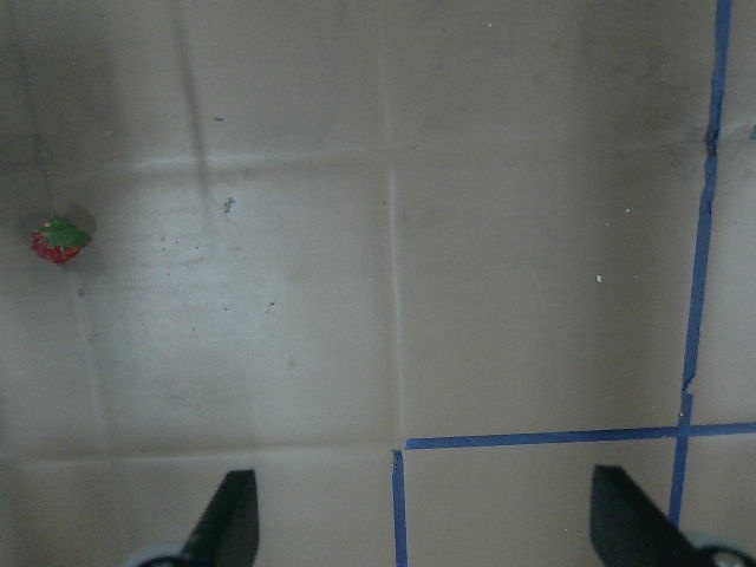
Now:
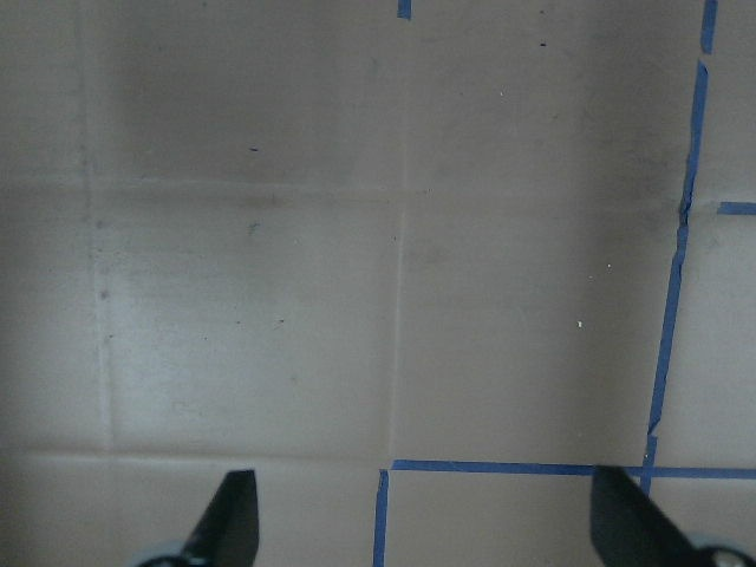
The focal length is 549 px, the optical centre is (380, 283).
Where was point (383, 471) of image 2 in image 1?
[396, 452]
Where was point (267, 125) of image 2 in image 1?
[230, 90]
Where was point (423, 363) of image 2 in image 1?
[429, 335]
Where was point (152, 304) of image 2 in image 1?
[133, 297]
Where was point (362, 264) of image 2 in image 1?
[351, 234]
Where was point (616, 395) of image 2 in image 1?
[644, 352]
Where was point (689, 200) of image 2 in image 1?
[716, 127]
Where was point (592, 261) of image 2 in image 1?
[608, 207]
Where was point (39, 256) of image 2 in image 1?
[8, 258]
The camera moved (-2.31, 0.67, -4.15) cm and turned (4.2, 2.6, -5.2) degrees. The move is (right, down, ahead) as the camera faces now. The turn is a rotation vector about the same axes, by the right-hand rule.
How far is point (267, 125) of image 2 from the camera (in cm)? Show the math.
In image 1: (230, 90)
Lens distortion: small
Corrected for the turn = (230, 90) rotated by (-4.2, -2.6, 5.2) degrees = (223, 118)
Disparity in x = 223 - 267 = -44 px
Pixels from centre = 223 - 380 = -157 px
Depth = (focal length * move right - pixels from centre * move ahead) / disparity = (549 * (-2.31) - (-157) * (-4.15)) / (-44) = (-1268.19 - 651.55) / (-44) = -1919.74 / (-44) = 43.6 cm
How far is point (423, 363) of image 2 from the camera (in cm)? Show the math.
In image 1: (429, 335)
Lens distortion: small
Corrected for the turn = (429, 335) rotated by (-4.2, -2.6, 5.2) degrees = (398, 379)
Disparity in x = 398 - 423 = -25 px
Pixels from centre = 398 - 380 = 18 px
Depth = (focal length * move right - pixels from centre * move ahead) / disparity = (549 * (-2.31) - 18 * (-4.15)) / (-25) = (-1268.19 - (-74.7)) / (-25) = -1193.49 / (-25) = 47.7 cm
